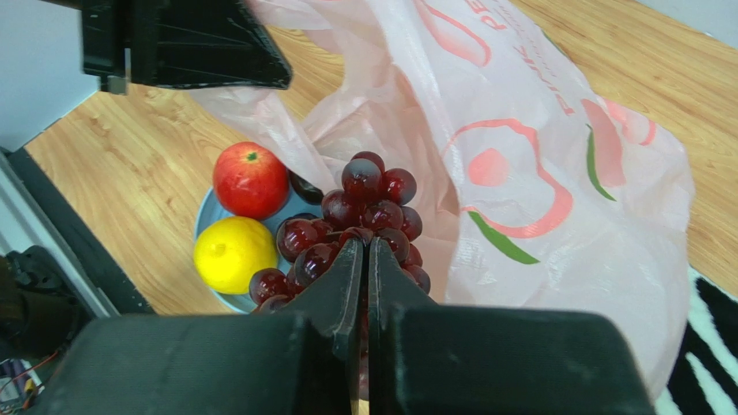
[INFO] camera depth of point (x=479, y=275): 181mm.
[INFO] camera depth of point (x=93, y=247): 444mm.
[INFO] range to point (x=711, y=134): 424mm.
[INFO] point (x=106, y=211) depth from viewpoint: 448mm.
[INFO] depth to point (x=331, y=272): 106mm.
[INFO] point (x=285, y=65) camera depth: 217mm.
